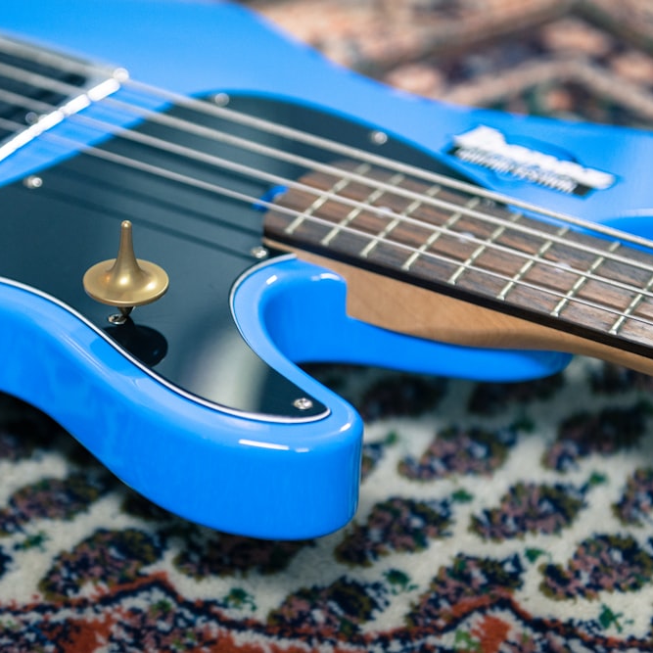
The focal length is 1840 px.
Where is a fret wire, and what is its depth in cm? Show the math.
Location: (359, 209)
Edges: (321, 243), (403, 174)
Apparent size = √((403 − 321)² + (243 − 174)²) = 107 px
True size ≈ 3.9 cm
Distance = focal length × true size ÷ apparent size = 1840 × 3.9 ÷ 107 = 67.1 cm
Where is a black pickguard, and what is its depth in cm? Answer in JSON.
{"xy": [160, 238], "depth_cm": 66.1}
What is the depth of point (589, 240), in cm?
65.0
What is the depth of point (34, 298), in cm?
63.6
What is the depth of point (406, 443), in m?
0.73
